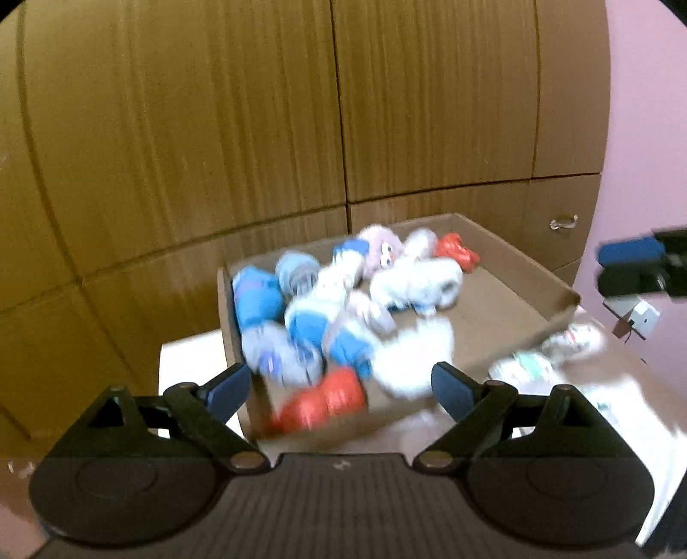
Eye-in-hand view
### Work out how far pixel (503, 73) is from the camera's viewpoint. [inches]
12.3in

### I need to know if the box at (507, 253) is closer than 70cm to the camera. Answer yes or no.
yes

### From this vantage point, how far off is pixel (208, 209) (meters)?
0.279m

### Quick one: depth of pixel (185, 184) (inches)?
10.1in

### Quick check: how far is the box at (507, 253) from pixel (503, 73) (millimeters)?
245mm

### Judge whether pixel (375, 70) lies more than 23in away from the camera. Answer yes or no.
no

